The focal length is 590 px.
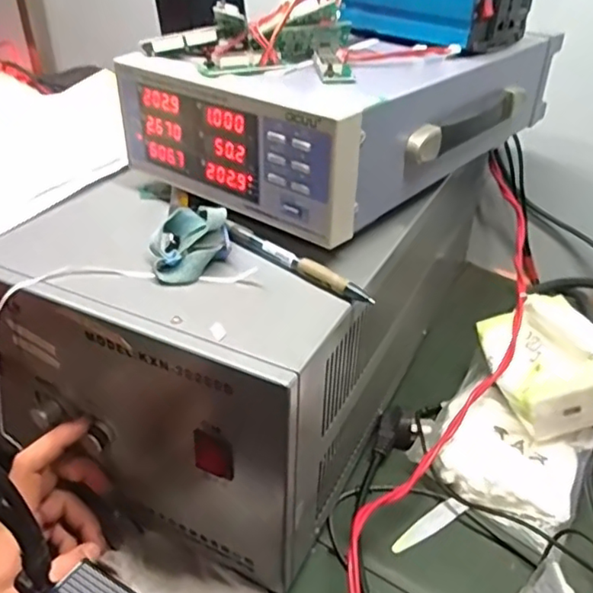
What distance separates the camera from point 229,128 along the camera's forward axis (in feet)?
1.316

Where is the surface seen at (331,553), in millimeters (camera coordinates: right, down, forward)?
(28, 200, 457)

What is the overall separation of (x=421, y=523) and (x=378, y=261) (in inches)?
8.66

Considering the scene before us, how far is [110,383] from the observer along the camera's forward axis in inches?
17.34

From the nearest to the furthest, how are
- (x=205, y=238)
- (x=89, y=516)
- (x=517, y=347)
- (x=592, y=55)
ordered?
(x=205, y=238)
(x=89, y=516)
(x=517, y=347)
(x=592, y=55)

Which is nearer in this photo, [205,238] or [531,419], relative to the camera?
[205,238]

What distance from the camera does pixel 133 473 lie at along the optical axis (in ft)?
1.485

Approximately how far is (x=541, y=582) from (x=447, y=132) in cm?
32.9

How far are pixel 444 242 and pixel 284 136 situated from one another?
0.320 m

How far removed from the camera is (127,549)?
1.462ft

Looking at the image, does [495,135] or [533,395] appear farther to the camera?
[495,135]

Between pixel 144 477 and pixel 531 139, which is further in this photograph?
pixel 531 139

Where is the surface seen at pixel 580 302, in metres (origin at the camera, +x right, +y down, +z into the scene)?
(0.356, 0.007, 0.738)

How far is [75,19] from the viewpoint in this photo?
120.7cm

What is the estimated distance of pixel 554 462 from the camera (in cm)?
48.8

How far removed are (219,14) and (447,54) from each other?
0.184m

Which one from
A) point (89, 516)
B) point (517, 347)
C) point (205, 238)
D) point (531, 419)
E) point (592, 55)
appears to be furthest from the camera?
point (592, 55)

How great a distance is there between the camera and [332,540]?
46.3 centimetres

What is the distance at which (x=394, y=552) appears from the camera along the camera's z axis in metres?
0.455

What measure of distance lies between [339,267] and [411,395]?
0.828ft

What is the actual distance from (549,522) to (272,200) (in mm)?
331

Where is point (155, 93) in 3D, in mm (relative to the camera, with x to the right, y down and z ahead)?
(-104, -150, 434)

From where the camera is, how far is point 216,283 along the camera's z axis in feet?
1.250
